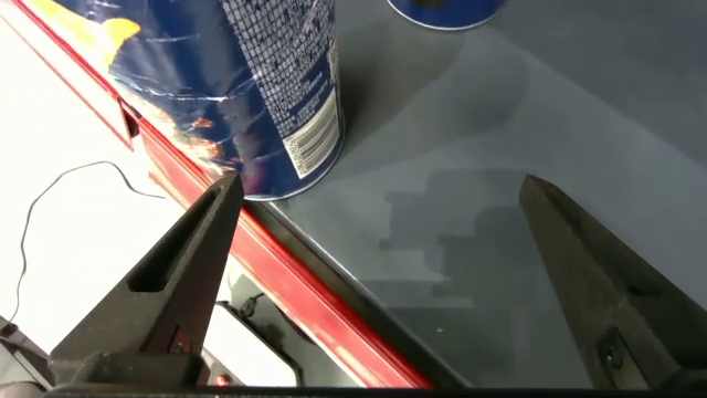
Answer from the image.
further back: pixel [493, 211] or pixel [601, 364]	pixel [493, 211]
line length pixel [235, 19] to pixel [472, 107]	119 mm
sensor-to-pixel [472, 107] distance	159 mm
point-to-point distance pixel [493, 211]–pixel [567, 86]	70 mm
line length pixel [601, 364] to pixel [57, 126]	1524 mm
